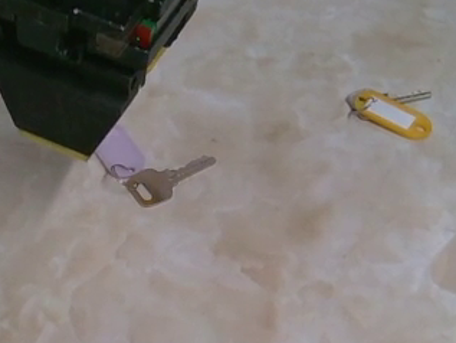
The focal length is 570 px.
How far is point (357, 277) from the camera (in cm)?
28.0
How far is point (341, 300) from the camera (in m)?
0.273
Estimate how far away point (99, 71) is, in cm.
21.3
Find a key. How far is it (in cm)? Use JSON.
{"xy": [153, 186], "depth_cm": 31.7}
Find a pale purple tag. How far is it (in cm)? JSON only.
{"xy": [120, 157], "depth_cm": 33.0}
